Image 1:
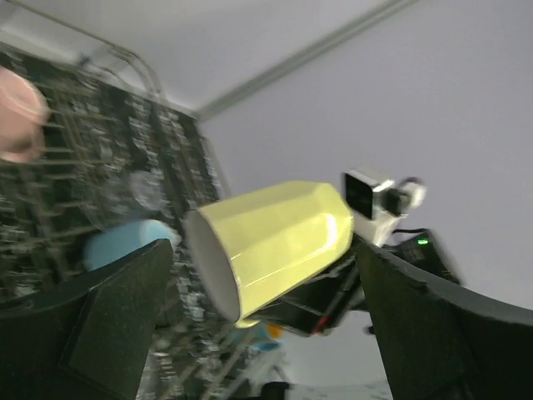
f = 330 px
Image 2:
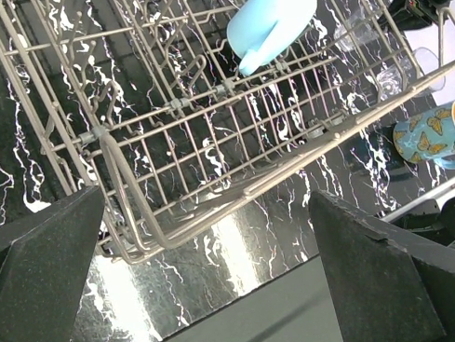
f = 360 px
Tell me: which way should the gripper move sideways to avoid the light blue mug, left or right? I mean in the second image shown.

Left.

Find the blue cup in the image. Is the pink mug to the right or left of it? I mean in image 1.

Left.

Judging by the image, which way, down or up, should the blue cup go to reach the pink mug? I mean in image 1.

Up.

